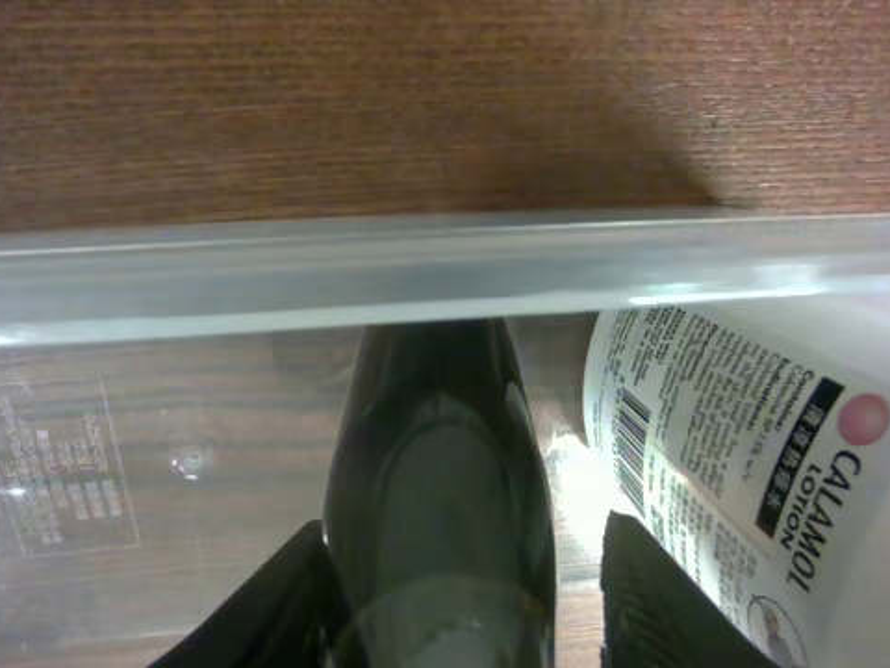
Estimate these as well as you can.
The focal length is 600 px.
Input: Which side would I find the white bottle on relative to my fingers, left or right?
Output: Right.
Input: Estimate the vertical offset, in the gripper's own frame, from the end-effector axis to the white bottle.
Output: 0.027 metres up.
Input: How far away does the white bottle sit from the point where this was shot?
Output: Around 0.079 metres.
